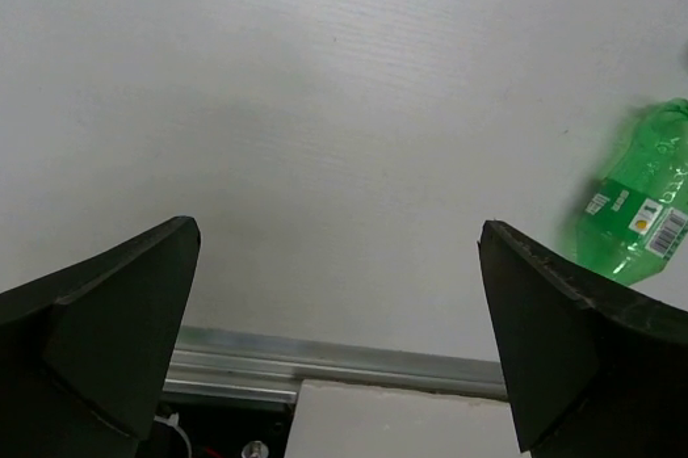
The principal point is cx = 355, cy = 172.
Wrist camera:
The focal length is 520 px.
From the gripper camera's point of view, where exactly is the green bottle? Please answer with x, y, z in mm using the axes x right, y down, z forward.

(177, 32, 324)

